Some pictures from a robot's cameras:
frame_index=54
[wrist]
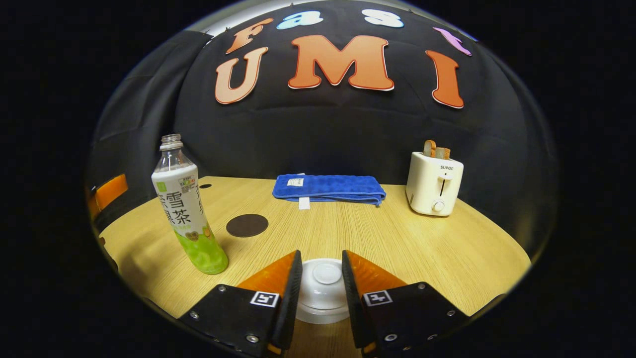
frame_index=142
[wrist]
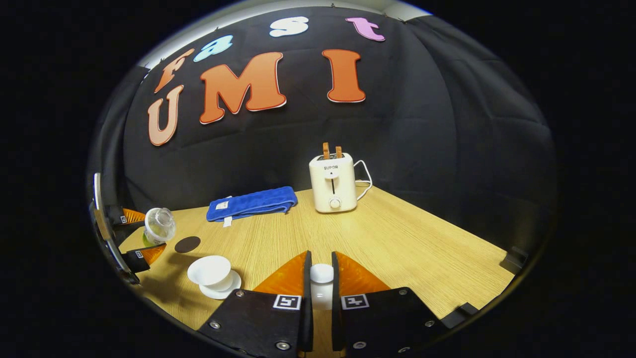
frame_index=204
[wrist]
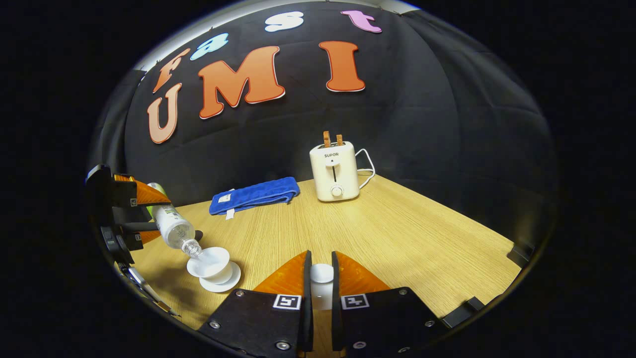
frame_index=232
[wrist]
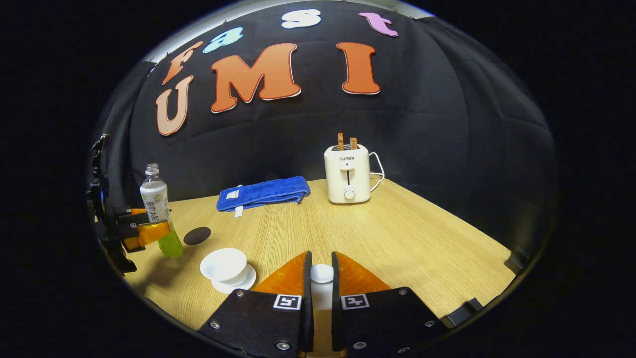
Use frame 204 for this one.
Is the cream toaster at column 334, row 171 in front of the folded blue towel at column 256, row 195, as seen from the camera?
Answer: yes
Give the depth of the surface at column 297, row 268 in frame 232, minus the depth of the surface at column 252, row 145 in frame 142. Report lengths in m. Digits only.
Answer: -0.503
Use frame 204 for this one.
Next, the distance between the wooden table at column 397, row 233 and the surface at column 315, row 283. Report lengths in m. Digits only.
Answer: 0.222
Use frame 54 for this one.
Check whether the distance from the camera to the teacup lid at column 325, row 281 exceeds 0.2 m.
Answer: no
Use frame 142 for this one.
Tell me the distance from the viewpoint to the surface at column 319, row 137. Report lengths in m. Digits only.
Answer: 0.647
